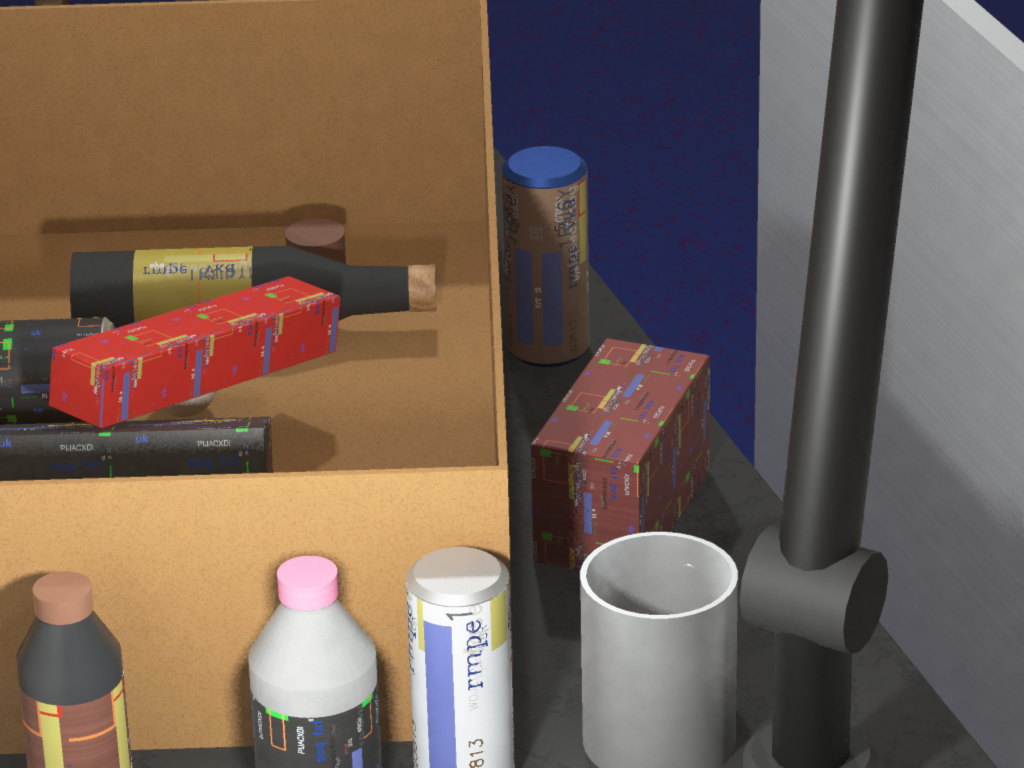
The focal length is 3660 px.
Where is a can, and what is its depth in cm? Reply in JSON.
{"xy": [546, 255], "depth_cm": 227.5}
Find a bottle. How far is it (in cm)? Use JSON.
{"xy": [71, 681], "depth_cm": 186.4}
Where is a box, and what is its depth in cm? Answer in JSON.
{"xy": [620, 450], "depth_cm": 207.5}
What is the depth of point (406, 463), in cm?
221.7
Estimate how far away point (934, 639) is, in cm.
271.6
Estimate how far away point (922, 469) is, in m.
2.675
